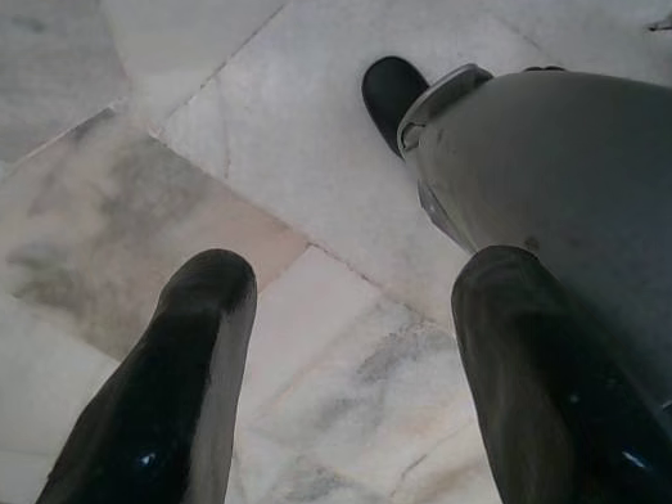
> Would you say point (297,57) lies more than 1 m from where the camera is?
no
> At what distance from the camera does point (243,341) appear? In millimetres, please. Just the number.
99
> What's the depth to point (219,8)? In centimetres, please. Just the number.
52.6
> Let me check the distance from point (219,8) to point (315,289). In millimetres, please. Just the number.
326
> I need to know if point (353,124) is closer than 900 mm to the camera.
yes
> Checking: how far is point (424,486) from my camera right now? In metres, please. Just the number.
0.721
